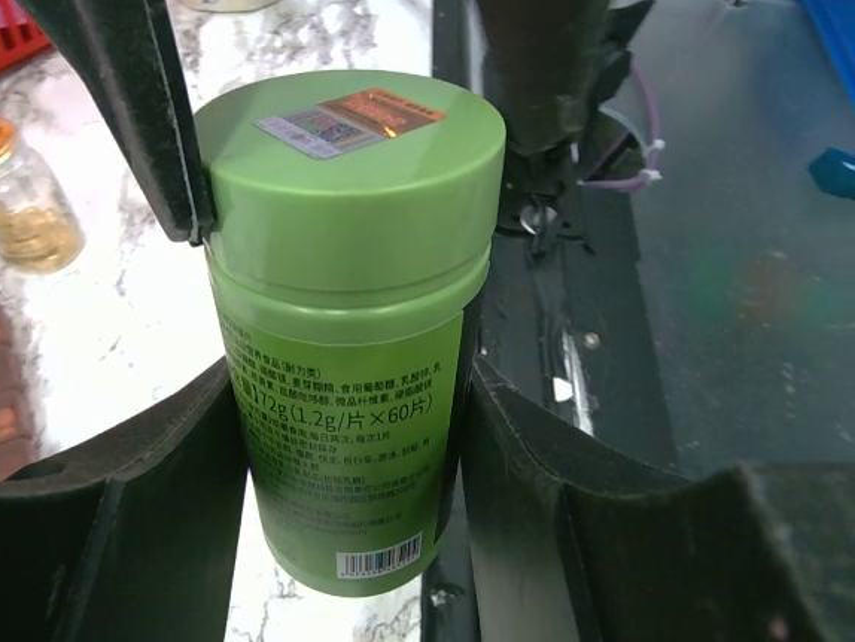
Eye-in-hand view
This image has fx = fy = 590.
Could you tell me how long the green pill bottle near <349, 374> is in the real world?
0.111 metres
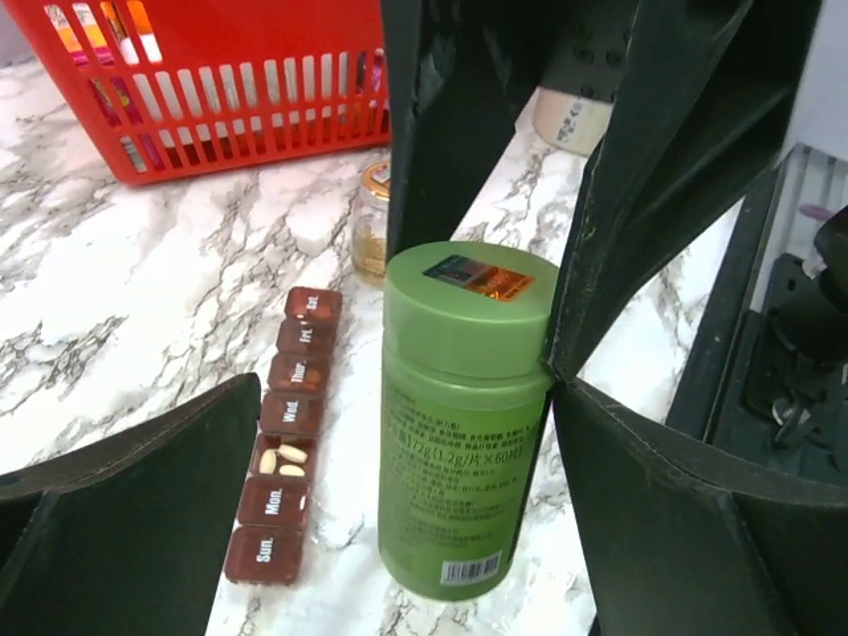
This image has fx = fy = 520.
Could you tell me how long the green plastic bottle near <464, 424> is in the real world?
0.113 metres
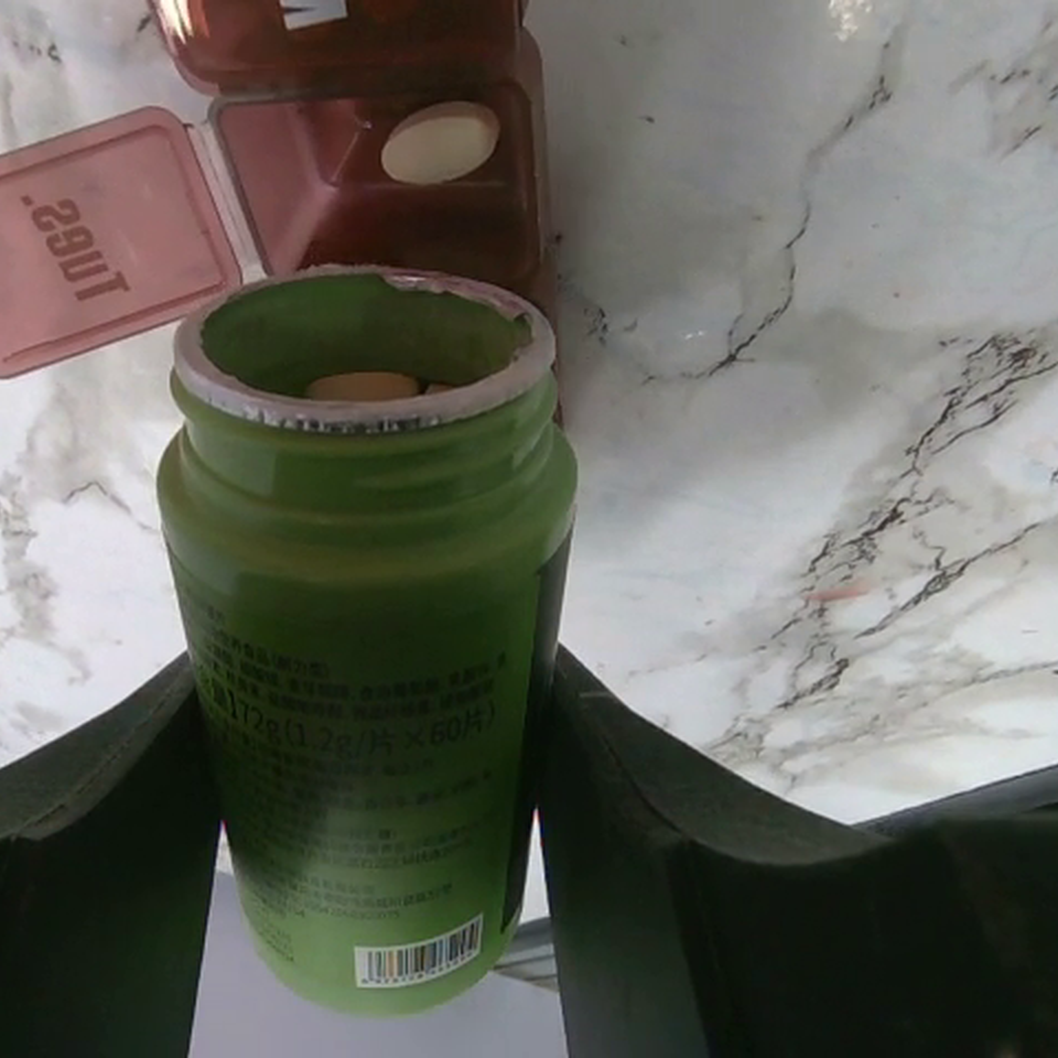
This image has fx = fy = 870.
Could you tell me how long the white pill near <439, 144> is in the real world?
0.015 metres
